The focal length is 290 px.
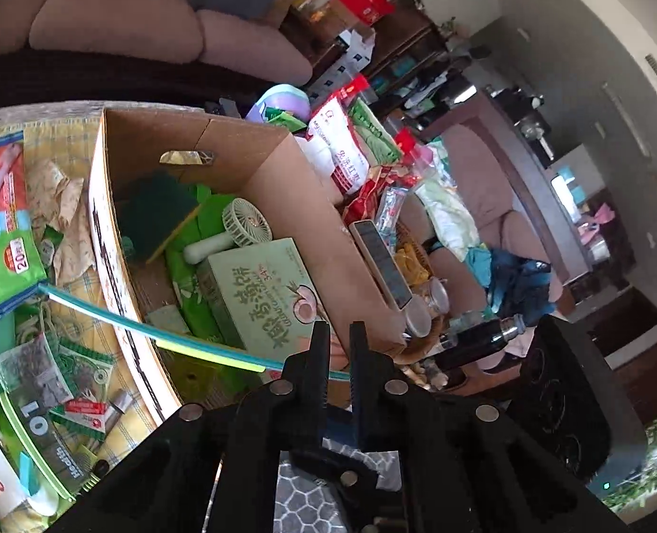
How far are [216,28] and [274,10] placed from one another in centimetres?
51.8

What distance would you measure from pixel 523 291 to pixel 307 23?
5.794 feet

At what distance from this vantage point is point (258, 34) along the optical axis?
96.0 cm

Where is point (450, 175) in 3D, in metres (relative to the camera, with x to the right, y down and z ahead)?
(0.699, -0.525, 1.530)

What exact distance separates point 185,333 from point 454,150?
1695mm

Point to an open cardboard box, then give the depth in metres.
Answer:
(266, 165), 0.432 metres

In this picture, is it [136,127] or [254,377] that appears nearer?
[136,127]

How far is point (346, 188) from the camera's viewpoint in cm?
55.3

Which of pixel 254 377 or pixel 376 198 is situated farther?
pixel 376 198

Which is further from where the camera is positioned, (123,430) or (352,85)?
(352,85)

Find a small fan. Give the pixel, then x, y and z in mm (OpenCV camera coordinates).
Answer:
(247, 225), at (-112, -57, 393)

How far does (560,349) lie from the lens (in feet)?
0.302

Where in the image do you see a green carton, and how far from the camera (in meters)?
[266,284], 0.361 meters

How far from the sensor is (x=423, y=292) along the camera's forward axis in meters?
0.598

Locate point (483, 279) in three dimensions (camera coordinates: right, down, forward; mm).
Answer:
(773, 67, 1323)

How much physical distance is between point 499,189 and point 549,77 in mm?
2589

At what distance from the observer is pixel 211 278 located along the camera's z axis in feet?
1.059

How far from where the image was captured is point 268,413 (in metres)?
0.071

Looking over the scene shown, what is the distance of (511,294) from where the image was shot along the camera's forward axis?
1.256 metres

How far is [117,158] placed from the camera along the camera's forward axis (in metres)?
0.253

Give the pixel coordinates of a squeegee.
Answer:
(91, 307)
